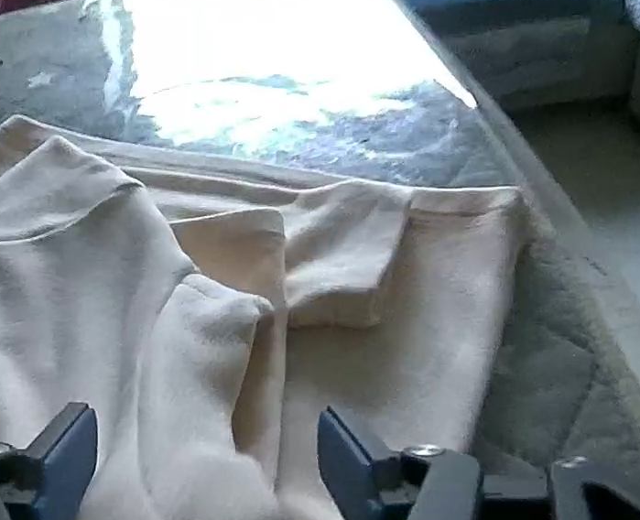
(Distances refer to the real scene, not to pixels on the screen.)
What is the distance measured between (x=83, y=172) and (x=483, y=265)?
0.574 feet

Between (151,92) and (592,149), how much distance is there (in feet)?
4.32

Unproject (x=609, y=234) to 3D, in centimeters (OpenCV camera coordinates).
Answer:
(57.8, -4.8, 127.1)

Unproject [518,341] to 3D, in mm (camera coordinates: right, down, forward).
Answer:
(75, 30, 249)

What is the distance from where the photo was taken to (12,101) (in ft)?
1.36

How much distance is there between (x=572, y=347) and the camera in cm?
24.5

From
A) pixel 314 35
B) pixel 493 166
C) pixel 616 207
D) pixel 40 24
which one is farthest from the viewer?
pixel 616 207

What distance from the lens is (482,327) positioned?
0.24 meters

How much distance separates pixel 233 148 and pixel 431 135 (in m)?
0.10

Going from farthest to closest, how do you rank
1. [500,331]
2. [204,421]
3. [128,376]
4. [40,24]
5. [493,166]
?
[40,24] → [493,166] → [500,331] → [128,376] → [204,421]

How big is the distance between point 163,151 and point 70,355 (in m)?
0.15

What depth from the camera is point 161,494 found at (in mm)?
145

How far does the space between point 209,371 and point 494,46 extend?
1360mm

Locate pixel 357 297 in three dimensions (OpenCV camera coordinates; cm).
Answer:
(1.3, 1.3, 24.4)

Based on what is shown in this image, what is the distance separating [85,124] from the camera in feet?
1.25

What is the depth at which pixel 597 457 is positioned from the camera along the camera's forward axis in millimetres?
211

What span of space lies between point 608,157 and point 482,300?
137.5 centimetres

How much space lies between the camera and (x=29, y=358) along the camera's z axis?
0.22m

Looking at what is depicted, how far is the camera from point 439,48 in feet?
1.45

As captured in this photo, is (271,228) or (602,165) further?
(602,165)

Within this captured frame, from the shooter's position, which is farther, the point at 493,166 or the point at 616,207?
the point at 616,207

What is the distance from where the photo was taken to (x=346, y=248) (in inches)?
10.48

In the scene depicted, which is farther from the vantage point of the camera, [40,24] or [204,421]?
[40,24]
